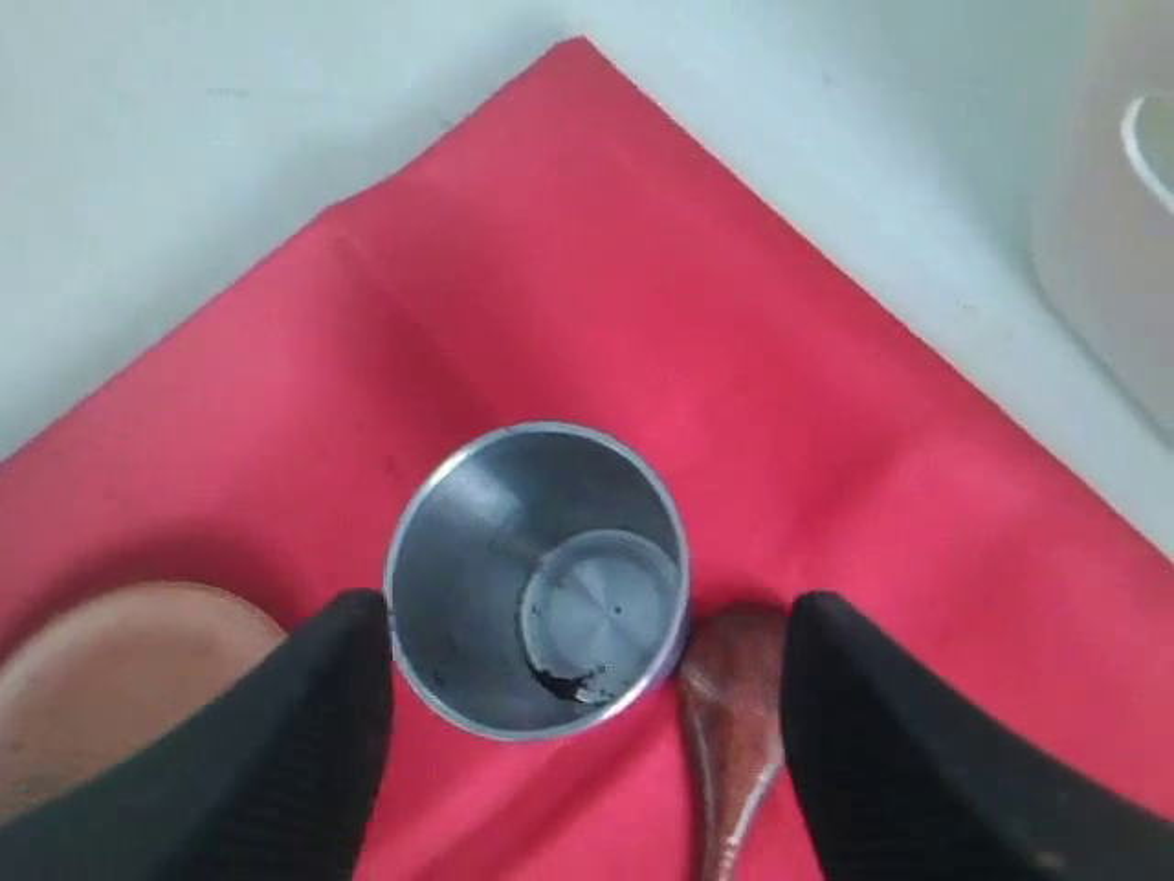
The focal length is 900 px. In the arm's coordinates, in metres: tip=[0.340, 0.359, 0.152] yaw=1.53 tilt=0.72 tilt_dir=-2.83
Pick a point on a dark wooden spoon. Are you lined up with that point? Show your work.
Dark wooden spoon: at (730, 669)
Spot straight below the gripper: (730, 679)
Error right in the picture ≈ 0.000 m
Error up in the picture ≈ 0.003 m
Picture right, in the arm's axes = (cos(yaw), sin(yaw)) = (cos(1.53), sin(1.53)) = (0.041, 0.999)
Picture up, in the arm's axes = (-sin(yaw), cos(yaw)) = (-0.999, 0.041)
Move = error right × picture right + error up × picture up = 0.000 × (0.041, 0.999) + 0.003 × (-0.999, 0.041) = (-0.003, 0.000) m
Goal = tip + move = (0.340, 0.359) + (-0.003, 0.000) = (0.337, 0.359) m
Length of the move = √((-0.003)² + 0.000²) = 0.003 m
Lined up (within 0.02 m)? 0.003 < 0.02, so yes
